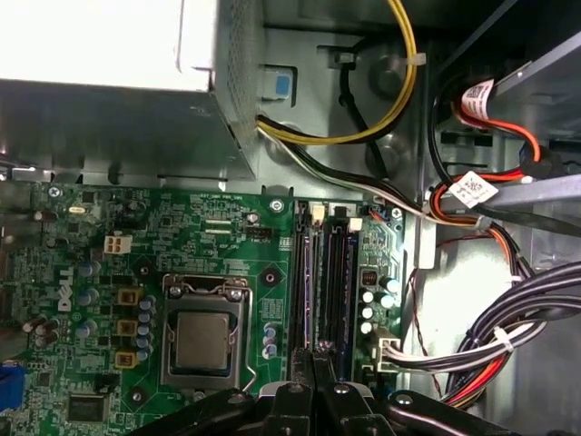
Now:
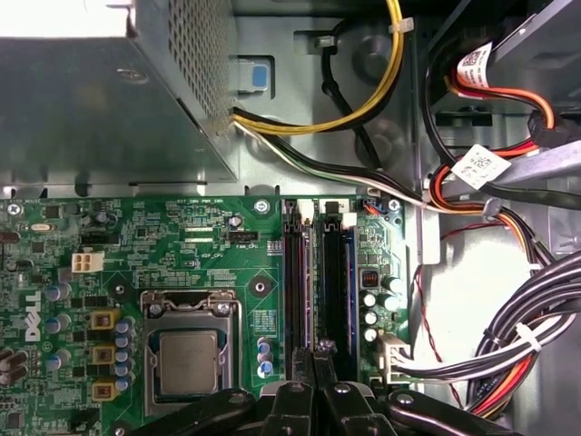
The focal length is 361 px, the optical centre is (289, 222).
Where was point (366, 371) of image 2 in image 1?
[359, 360]
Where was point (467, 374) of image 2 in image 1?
[448, 367]
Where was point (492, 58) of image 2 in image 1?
[493, 92]
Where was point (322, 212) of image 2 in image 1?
[331, 214]
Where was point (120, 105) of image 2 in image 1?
[180, 126]
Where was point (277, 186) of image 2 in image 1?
[291, 188]
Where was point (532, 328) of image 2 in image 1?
[508, 331]
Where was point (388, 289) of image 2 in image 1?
[384, 288]
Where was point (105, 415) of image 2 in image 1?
[125, 380]
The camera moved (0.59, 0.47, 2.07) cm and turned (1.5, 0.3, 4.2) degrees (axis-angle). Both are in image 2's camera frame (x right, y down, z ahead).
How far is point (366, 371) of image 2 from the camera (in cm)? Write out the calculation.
In image 1: (359, 360)
Lens distortion: small
Corrected for the turn = (359, 360) rotated by (-1.5, -0.3, -4.2) degrees = (368, 365)
Disparity in y = 365 - 371 = -6 px, too small to triangulate
Depth by eye ≈ 18.7 cm
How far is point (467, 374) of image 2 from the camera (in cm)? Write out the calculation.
In image 1: (448, 367)
Lens distortion: small
Corrected for the turn = (448, 367) rotated by (-1.5, -0.3, -4.2) degrees = (458, 366)
Disparity in x = 458 - 467 = -9 px, too small to triangulate
Depth by eye ≈ 14.9 cm
